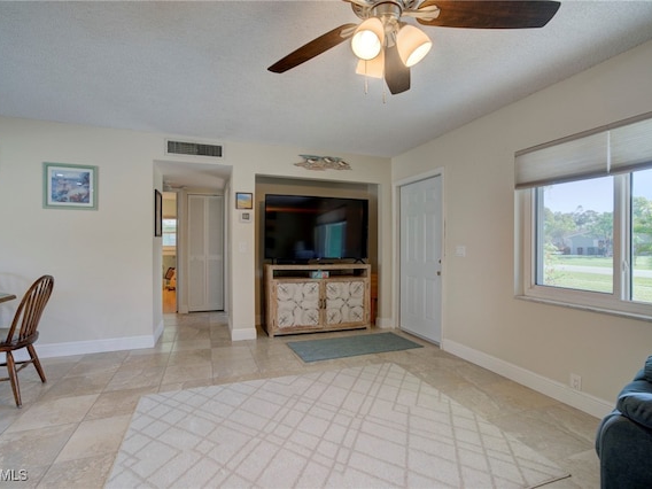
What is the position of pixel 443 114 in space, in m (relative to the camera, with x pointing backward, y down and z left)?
(-2.88, -1.20, -1.08)

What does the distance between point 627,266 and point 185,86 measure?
3320 millimetres

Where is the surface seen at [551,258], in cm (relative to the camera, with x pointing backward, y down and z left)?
(-257, 12, -183)

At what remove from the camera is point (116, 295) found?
324 cm

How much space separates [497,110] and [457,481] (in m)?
2.82

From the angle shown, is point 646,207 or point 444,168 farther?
point 444,168

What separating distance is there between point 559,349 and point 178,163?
13.2ft

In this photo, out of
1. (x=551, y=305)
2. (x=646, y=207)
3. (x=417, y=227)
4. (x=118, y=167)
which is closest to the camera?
(x=646, y=207)

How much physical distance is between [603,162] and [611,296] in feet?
2.93

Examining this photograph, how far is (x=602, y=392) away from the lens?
209 cm

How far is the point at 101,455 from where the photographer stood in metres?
1.61

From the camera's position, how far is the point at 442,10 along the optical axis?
124 centimetres

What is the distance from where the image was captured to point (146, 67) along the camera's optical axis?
2044mm

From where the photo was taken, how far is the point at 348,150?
13.3 feet

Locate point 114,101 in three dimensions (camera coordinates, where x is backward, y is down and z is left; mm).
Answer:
(-2535, -1207, 1795)

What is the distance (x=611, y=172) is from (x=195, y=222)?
506 cm

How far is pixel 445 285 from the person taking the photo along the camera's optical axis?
342cm

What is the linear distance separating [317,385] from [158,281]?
7.75 feet

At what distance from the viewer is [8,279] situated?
2884 millimetres

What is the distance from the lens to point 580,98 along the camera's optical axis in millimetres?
2210

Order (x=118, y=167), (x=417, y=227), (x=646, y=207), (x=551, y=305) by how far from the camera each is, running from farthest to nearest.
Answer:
1. (x=417, y=227)
2. (x=118, y=167)
3. (x=551, y=305)
4. (x=646, y=207)

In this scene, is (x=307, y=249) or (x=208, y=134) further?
(x=307, y=249)
